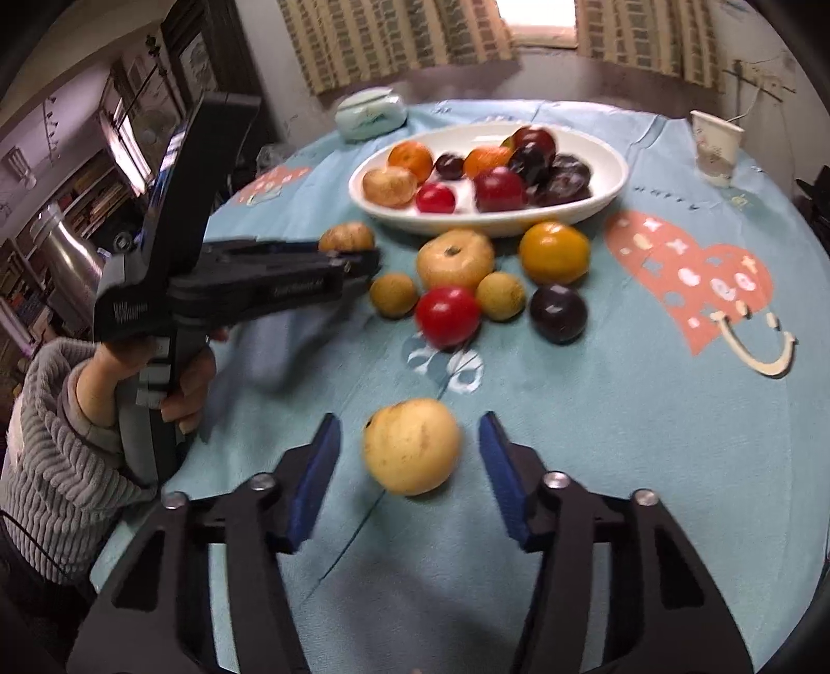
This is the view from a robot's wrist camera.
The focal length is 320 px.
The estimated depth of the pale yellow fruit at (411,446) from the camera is 4.1 in.
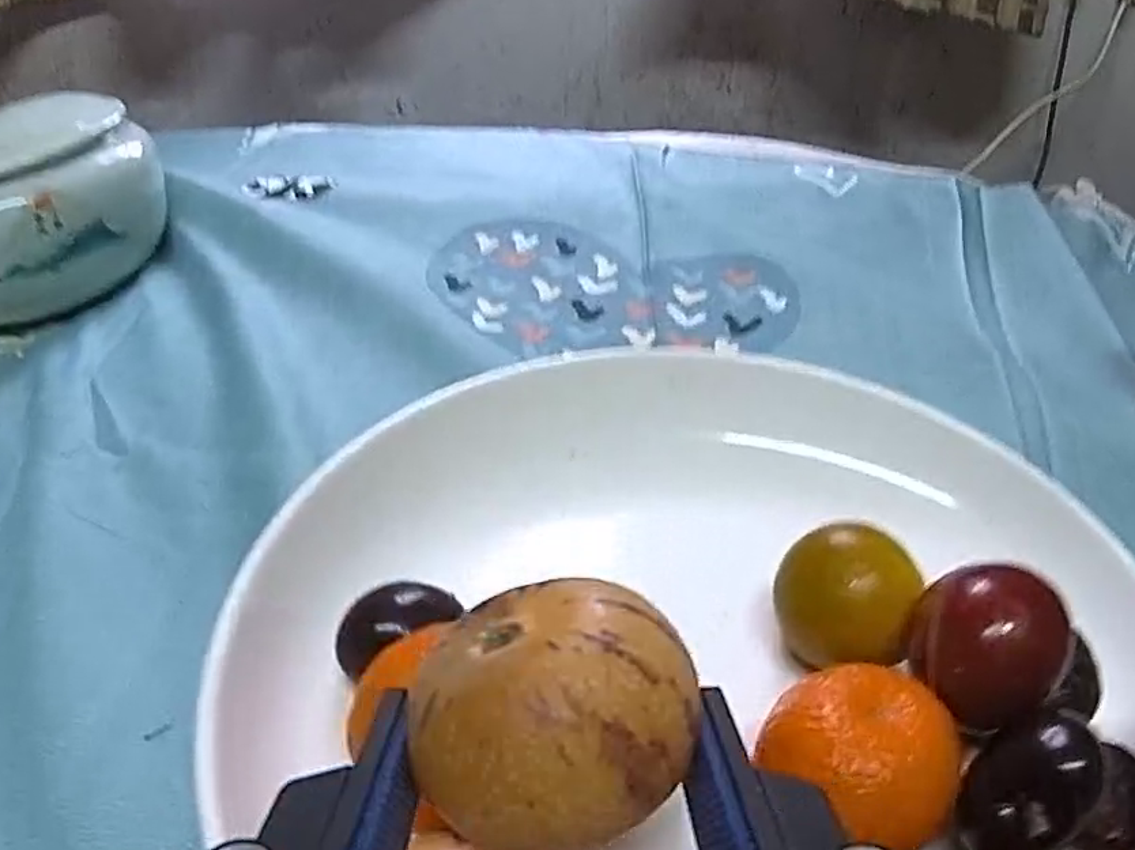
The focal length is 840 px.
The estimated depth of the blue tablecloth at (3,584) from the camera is 8.6 in.
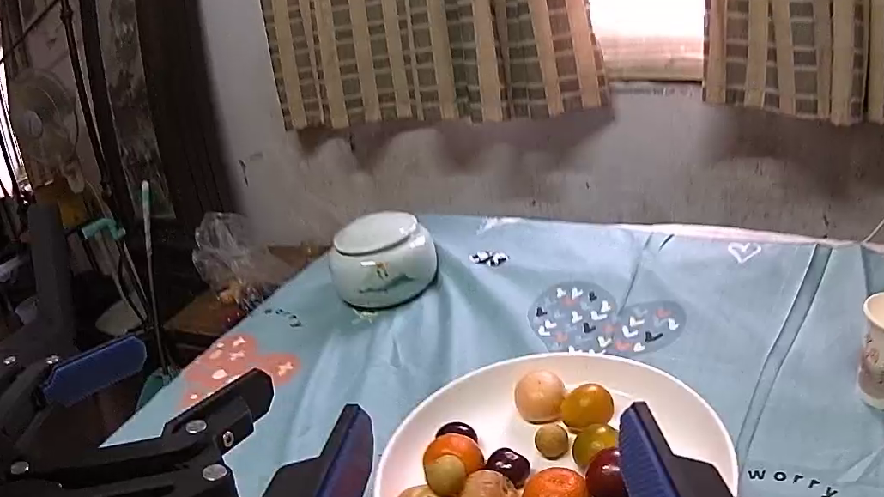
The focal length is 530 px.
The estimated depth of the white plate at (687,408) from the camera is 15.3 in.
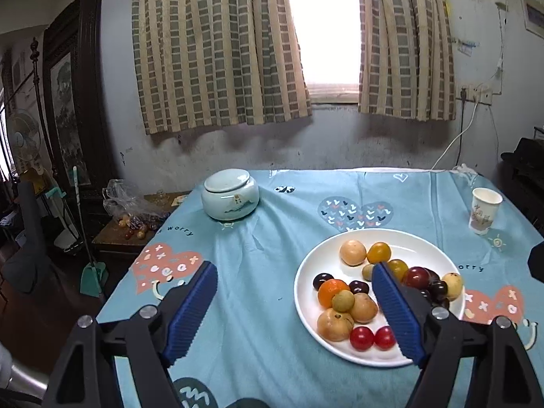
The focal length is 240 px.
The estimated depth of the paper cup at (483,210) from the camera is 14.9 in.
